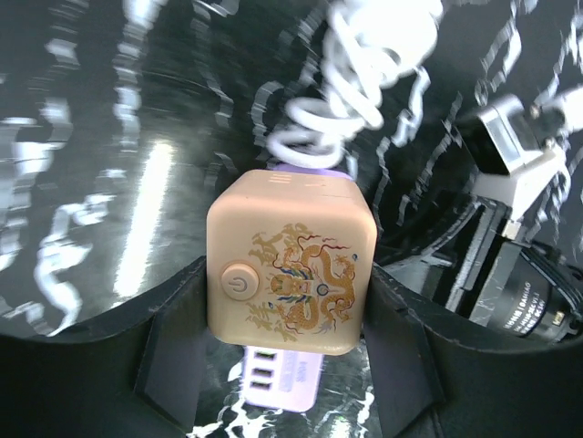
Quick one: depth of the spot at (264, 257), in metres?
0.115 m.
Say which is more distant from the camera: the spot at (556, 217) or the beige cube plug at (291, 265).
The spot at (556, 217).
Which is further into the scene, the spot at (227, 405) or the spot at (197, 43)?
The spot at (227, 405).
